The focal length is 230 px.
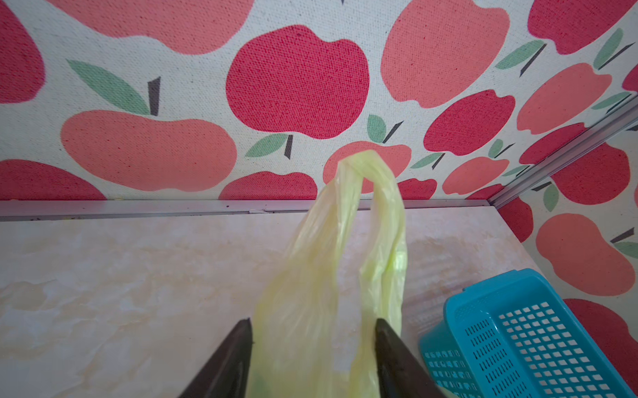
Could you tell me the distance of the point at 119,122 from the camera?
0.25 metres

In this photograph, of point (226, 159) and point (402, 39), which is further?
point (226, 159)

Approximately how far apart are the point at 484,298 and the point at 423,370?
38.6 cm

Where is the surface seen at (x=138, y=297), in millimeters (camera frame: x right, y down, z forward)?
(-212, 108, 267)

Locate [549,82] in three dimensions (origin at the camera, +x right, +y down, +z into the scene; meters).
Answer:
(0.400, -0.189, 0.413)

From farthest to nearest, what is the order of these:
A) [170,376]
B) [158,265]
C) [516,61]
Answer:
[516,61] → [158,265] → [170,376]

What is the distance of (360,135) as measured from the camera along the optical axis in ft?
1.25

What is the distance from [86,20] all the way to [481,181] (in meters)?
0.78

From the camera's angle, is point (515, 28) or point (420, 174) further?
point (420, 174)

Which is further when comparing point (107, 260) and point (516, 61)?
point (516, 61)

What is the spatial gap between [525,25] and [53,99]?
0.56m

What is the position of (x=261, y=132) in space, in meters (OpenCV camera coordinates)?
(-0.080, -0.087, 0.320)

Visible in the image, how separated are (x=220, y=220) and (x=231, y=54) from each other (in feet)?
0.71

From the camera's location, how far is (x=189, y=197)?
0.37 meters

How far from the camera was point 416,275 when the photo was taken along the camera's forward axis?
0.44 m

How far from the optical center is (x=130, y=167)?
0.30m

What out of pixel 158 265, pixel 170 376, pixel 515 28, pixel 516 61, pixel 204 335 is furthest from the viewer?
pixel 516 61

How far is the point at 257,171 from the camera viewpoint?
14.75 inches

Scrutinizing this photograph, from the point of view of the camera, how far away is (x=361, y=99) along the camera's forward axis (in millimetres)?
328

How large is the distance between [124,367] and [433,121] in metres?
0.52

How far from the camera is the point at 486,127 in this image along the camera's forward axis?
464 mm

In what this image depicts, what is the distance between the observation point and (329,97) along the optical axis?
0.31 m

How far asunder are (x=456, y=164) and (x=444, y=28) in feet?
1.06
